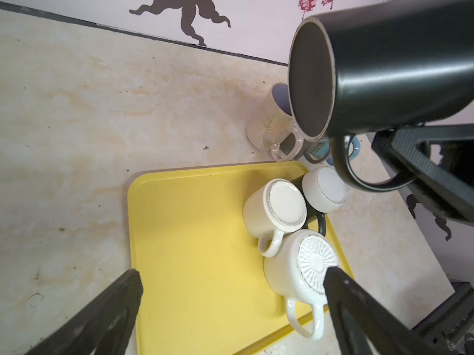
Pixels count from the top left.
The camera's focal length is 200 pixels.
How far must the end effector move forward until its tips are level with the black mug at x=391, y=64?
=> About 58 millimeters.
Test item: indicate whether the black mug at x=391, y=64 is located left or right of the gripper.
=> Right.
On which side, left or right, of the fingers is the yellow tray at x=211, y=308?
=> Left.
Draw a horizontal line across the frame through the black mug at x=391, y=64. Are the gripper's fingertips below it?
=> Yes.
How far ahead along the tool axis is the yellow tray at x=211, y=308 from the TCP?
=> About 109 millimeters.
